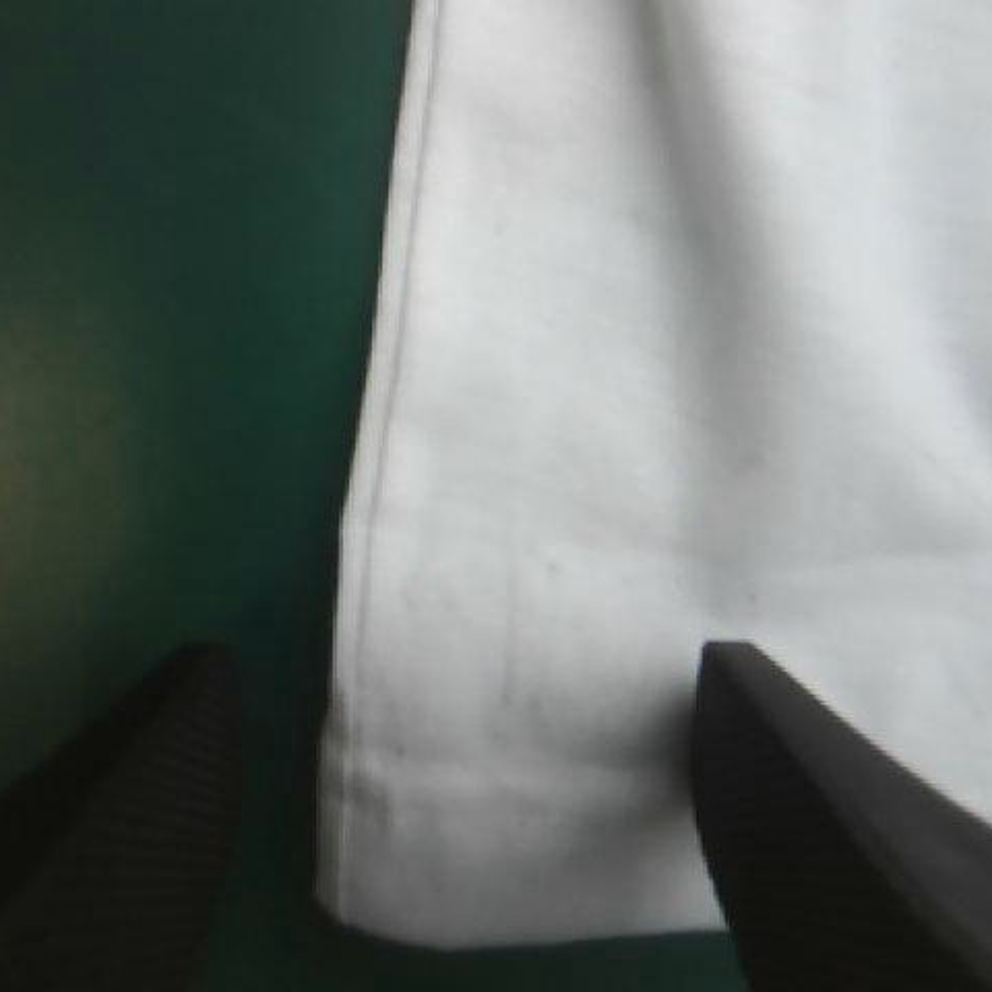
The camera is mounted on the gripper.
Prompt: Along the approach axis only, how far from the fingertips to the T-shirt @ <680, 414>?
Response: ~23 mm

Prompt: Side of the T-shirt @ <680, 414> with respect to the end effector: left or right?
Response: right

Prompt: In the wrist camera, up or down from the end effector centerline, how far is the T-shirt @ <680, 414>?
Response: 29 mm up

